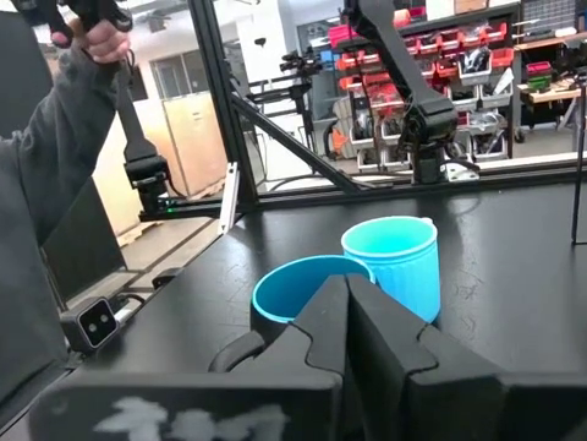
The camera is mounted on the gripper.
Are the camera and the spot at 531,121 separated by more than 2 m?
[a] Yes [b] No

[a] Yes

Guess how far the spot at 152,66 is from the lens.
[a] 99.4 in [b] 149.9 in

[b] 149.9 in

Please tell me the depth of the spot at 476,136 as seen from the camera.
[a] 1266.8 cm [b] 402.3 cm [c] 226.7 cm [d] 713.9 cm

[c] 226.7 cm

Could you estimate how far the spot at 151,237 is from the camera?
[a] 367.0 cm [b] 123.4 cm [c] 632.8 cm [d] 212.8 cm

[a] 367.0 cm

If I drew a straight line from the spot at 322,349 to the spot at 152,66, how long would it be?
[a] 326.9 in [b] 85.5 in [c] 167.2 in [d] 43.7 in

[c] 167.2 in

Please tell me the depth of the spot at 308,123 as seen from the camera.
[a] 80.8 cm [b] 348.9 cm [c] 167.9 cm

[b] 348.9 cm

